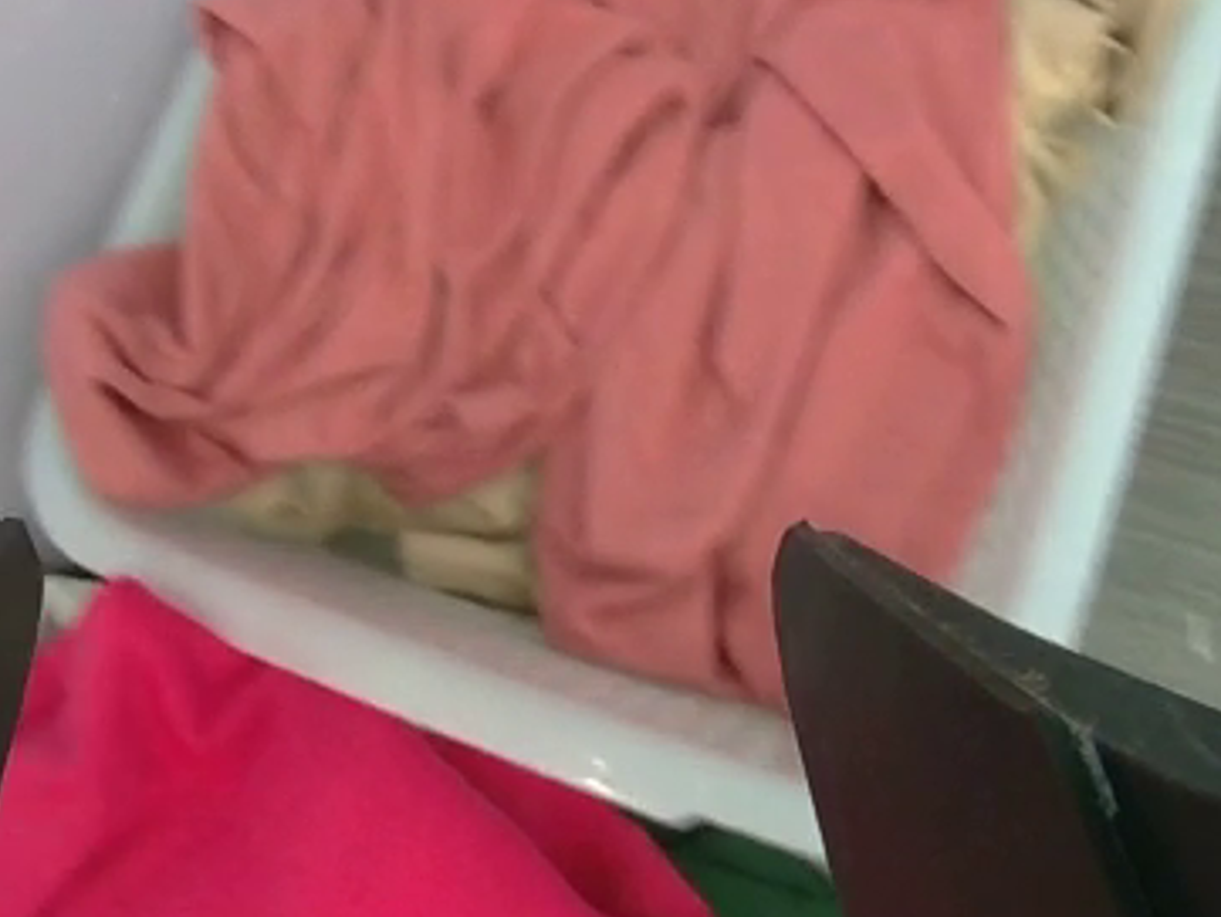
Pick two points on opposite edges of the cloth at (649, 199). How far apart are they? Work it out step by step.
Physical size ~ 21.8 cm
Opposite edges: (213, 65), (1031, 317)
Apparent size = sqrt((1031 - 213)**2 + (317 - 65)**2) = 856 px
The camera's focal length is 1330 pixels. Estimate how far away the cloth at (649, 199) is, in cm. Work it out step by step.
Distance from the camera = focal length * physical size / apparent size = 1330 * 21.8 / 856 = 33.9 cm
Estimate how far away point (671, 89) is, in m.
0.374
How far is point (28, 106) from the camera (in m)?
0.355
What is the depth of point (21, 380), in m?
0.387
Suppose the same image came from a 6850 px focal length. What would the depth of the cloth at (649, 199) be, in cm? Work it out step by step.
Distance from the camera = focal length * physical size / apparent size = 6850 * 21.8 / 856 = 174.5 cm
